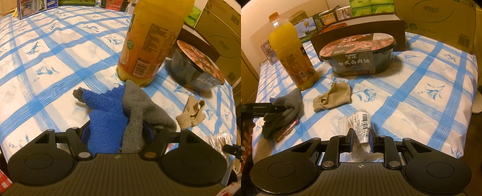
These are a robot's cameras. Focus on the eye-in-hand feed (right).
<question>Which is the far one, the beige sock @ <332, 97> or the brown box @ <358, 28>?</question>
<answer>The brown box</answer>
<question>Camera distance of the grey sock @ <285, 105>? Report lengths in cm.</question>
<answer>25.1 cm</answer>
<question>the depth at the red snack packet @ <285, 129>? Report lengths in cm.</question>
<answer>24.0 cm</answer>
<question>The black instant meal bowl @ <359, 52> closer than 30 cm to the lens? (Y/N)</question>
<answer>Y</answer>
